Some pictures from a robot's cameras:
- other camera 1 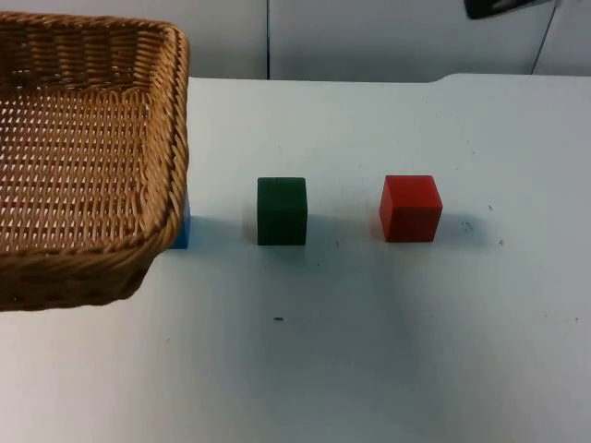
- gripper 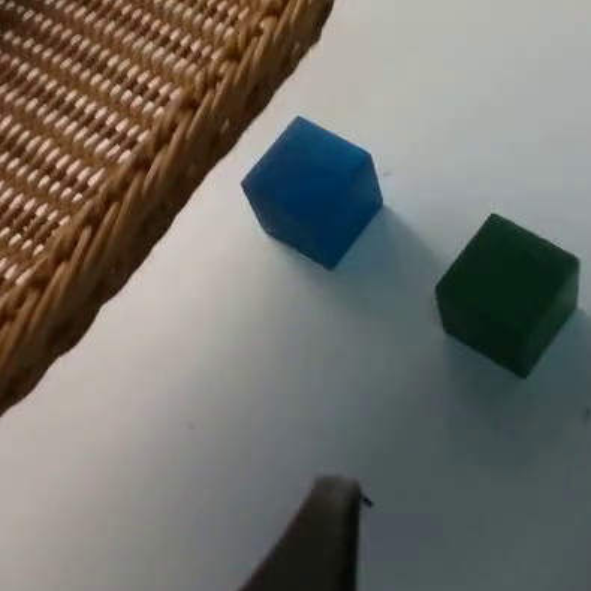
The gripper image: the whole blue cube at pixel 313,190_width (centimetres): 6.5
